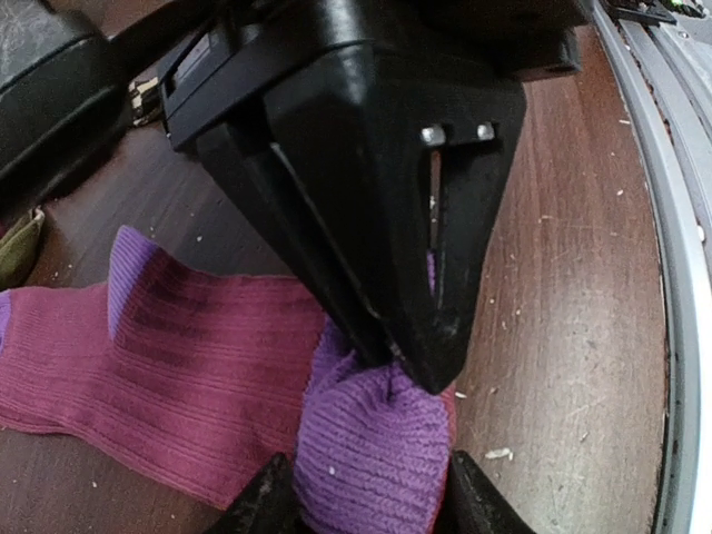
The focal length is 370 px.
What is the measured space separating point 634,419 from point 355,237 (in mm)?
101

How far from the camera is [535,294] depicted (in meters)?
0.118

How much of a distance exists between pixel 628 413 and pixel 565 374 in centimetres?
2.5

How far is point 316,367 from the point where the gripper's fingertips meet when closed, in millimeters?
32

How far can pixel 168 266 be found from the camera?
0.149m

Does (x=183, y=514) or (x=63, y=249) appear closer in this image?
(x=183, y=514)

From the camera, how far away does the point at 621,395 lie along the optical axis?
0.305ft

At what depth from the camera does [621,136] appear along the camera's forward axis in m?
0.148

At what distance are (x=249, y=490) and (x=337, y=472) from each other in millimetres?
21

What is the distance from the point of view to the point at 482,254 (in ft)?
0.288

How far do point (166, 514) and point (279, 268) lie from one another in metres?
0.105

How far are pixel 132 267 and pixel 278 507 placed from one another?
119 mm

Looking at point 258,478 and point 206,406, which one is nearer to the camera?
point 258,478

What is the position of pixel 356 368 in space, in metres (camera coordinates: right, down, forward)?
(-0.003, 0.024, 0.096)

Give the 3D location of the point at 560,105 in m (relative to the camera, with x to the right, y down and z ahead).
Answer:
(0.104, -0.093, 0.168)

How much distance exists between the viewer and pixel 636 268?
11.3cm

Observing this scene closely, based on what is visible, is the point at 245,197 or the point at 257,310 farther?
the point at 257,310

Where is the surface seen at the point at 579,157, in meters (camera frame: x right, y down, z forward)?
(0.097, -0.055, 0.146)

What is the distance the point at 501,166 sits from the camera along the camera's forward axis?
0.081 meters

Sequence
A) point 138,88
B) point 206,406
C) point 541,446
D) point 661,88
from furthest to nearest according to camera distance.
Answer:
point 138,88 → point 661,88 → point 206,406 → point 541,446

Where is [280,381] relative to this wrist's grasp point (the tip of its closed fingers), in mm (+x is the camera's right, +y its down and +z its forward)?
(-29, -19, 24)

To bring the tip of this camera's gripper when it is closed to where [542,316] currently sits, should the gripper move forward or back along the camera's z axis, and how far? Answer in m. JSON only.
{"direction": "forward", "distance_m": 0.020}

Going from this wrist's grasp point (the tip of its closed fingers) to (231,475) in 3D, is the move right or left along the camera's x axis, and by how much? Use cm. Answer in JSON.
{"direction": "left", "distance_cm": 4.4}

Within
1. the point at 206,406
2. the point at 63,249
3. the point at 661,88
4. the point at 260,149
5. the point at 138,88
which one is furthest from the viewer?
the point at 138,88

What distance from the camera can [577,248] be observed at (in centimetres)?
12.3

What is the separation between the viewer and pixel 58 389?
0.426 feet

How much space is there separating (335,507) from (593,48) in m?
0.301
